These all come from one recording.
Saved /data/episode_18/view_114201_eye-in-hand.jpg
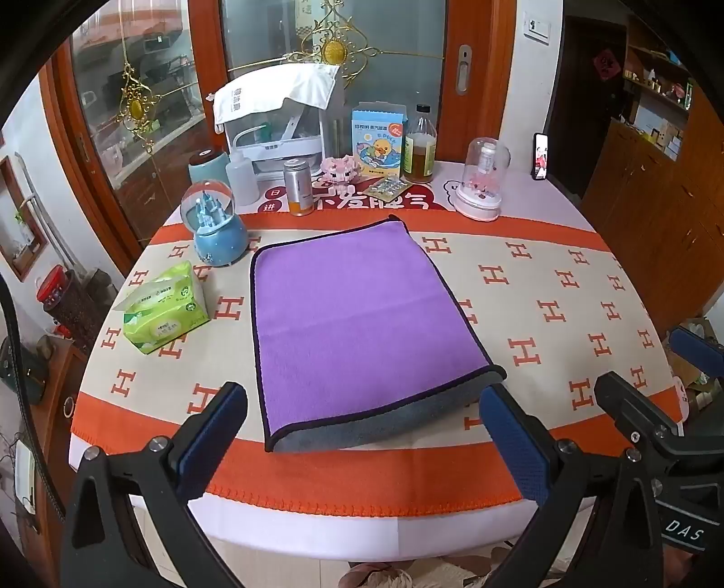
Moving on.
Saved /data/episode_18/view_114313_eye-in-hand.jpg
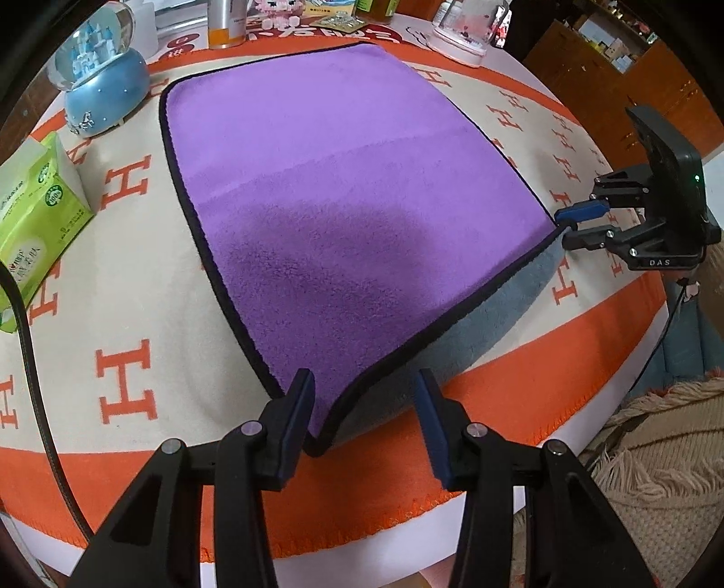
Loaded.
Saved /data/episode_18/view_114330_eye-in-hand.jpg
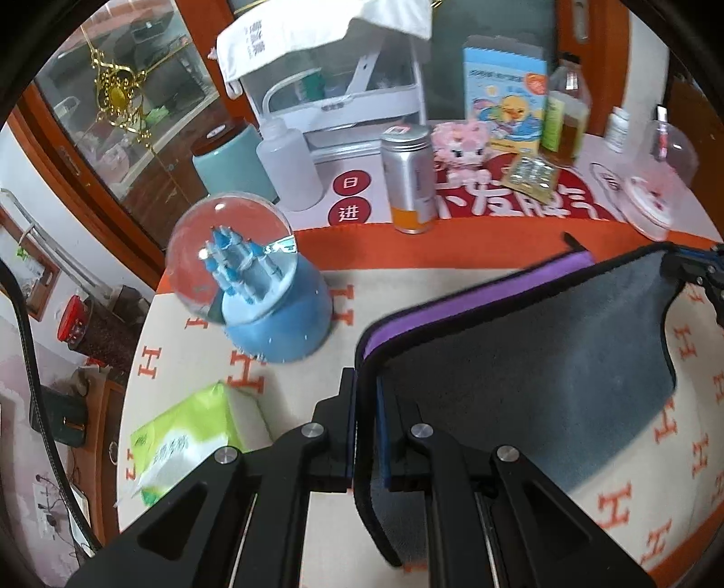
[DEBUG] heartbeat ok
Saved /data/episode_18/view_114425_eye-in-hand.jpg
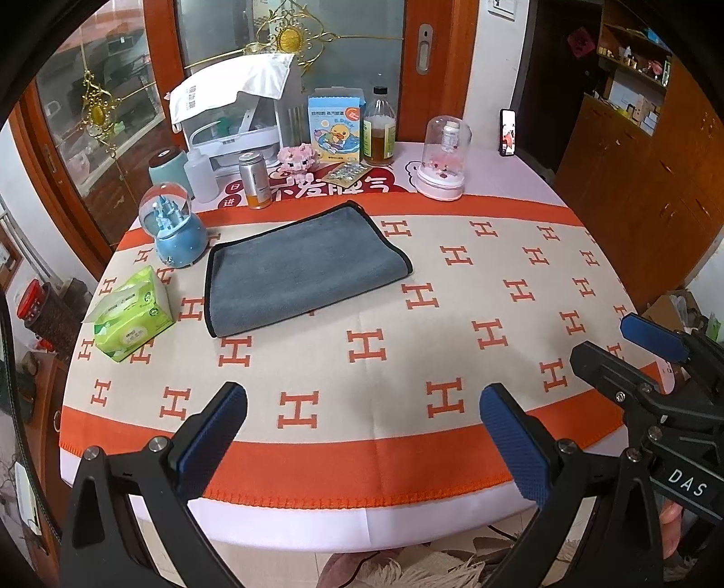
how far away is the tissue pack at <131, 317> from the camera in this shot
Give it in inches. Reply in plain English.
Measured from the camera, the tissue pack at <131, 317> is 11.6 inches away.
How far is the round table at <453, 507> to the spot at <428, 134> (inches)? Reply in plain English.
The distance of the round table at <453, 507> from the spot at <428, 134> is about 23.1 inches.
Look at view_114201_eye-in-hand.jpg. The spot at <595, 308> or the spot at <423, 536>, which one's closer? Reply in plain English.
Comparing how far the spot at <423, 536> and the spot at <595, 308> are from the camera, the nearer is the spot at <423, 536>.
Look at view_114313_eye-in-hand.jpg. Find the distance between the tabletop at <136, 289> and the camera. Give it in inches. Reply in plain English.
In camera coordinates, the tabletop at <136, 289> has a depth of 5.0 inches.
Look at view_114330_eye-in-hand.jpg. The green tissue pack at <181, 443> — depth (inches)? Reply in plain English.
The green tissue pack at <181, 443> appears at a camera distance of 6.3 inches.
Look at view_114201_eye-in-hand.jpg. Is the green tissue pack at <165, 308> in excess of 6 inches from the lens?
yes
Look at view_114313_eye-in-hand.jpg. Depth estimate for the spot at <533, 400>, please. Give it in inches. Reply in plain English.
Measured from the camera, the spot at <533, 400> is 6.6 inches away.
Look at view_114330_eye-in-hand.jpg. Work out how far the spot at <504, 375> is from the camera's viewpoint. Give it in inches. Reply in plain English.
The estimated depth of the spot at <504, 375> from the camera is 6.6 inches.
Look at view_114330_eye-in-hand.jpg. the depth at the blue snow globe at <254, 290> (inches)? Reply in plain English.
The camera sees the blue snow globe at <254, 290> at a depth of 7.5 inches.
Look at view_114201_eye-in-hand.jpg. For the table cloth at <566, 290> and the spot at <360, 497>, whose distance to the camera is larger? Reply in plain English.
Ranking the table cloth at <566, 290> and the spot at <360, 497> by depth, the farther comes out as the table cloth at <566, 290>.
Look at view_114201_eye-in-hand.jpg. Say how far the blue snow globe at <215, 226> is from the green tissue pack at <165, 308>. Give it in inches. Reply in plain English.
The actual distance between the blue snow globe at <215, 226> and the green tissue pack at <165, 308> is close to 6.3 inches.
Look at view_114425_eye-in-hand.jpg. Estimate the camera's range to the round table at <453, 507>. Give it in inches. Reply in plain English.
Looking through the camera, the round table at <453, 507> is about 9.2 inches away.
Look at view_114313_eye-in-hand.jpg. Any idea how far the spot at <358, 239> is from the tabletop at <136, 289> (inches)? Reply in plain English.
In the real scene, the spot at <358, 239> and the tabletop at <136, 289> are separated by 5.5 inches, point to point.
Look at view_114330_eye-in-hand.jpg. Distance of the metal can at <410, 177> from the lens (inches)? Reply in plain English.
The metal can at <410, 177> appears at a camera distance of 9.3 inches.
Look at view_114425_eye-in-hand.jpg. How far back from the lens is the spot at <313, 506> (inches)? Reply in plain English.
The depth of the spot at <313, 506> is 9.3 inches.
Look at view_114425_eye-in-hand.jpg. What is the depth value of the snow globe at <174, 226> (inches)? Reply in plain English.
The camera sees the snow globe at <174, 226> at a depth of 14.7 inches.
